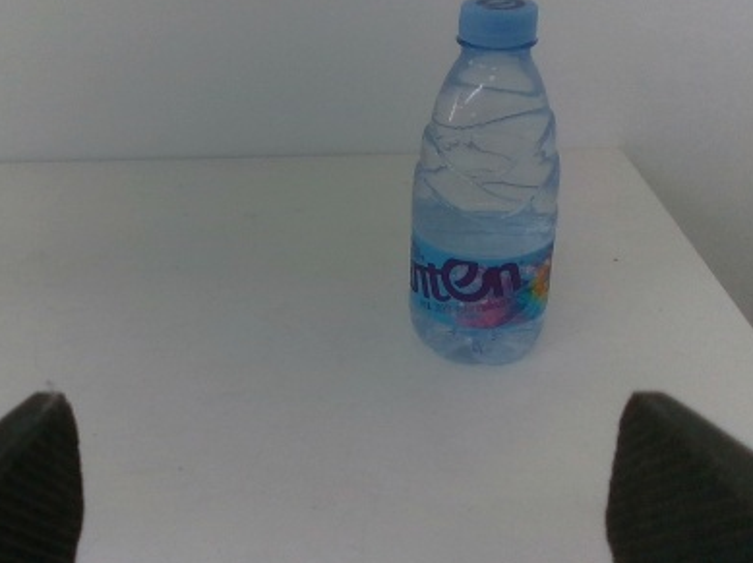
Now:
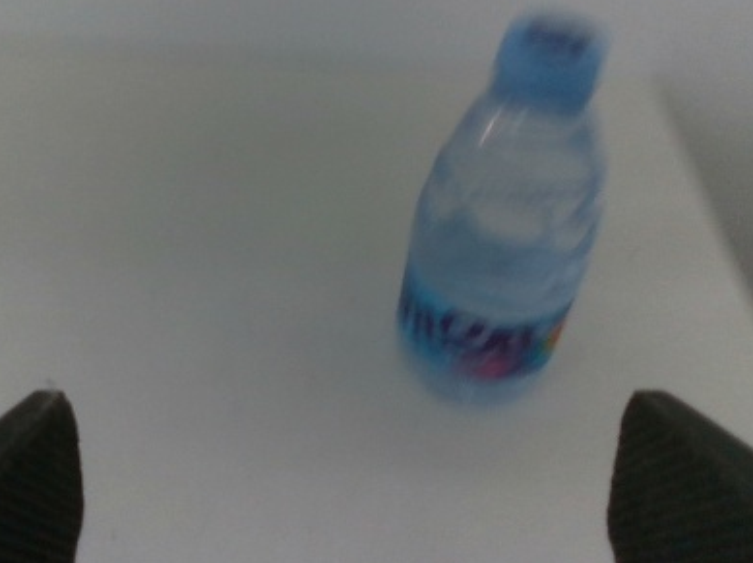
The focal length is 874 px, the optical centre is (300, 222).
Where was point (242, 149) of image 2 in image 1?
[267, 214]
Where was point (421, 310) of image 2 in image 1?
[424, 272]
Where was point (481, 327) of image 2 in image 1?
[474, 273]
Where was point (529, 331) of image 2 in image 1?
[516, 270]
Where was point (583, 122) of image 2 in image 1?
[529, 74]
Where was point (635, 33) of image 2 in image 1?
[599, 110]
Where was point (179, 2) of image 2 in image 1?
[208, 114]
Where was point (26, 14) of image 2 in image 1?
[79, 135]
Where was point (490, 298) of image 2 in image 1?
[479, 239]
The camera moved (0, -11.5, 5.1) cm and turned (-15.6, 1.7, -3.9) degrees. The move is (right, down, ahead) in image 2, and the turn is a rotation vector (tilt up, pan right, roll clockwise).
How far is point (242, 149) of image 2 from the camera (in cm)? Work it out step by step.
Match in image 1: (267, 214)
Lens distortion: small
With the camera's turn undone = (267, 214) rotated by (15.6, -1.7, 3.9) degrees = (248, -34)
Shift in y = -34 - 149 = -183 px
Pixels from centre = -34 - 222 = -256 px
Depth = (focal length × move down - pixels from centre × move ahead) / shift = (874 × (-11.5) - (-256) × 5.1) / (-183) = (-10051 - (-1305.6)) / (-183) = -8745.4 / (-183) = 47.8 cm
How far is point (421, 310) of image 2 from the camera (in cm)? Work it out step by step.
Match in image 1: (424, 272)
Lens distortion: small
With the camera's turn undone = (424, 272) rotated by (15.6, -1.7, 3.9) degrees = (404, 39)
Shift in y = 39 - 310 = -271 px
Pixels from centre = 39 - 222 = -183 px
Depth = (focal length × move down - pixels from centre × move ahead) / shift = (874 × (-11.5) - (-183) × 5.1) / (-271) = (-10051 - (-933.3)) / (-271) = -9117.7 / (-271) = 33.6 cm
